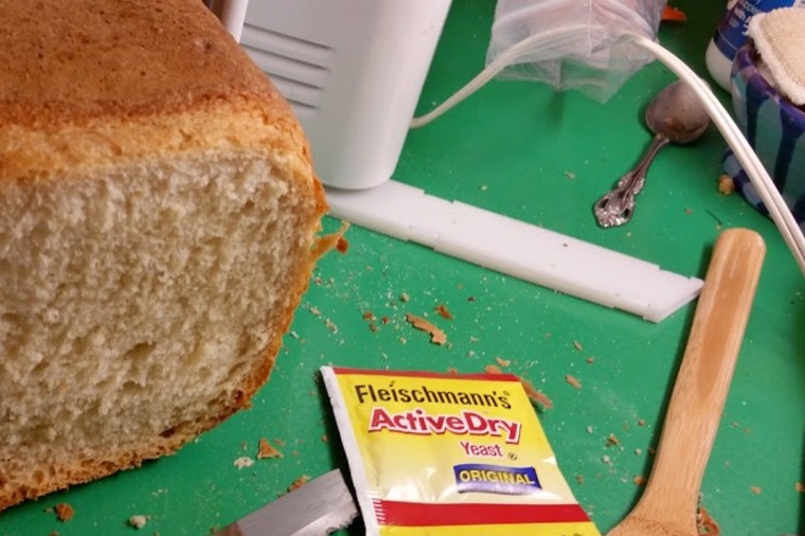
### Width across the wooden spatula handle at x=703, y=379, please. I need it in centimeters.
2.0 cm

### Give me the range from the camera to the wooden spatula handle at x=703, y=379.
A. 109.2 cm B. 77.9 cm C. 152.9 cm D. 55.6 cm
D

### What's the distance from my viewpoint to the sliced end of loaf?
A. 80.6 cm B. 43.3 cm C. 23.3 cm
B

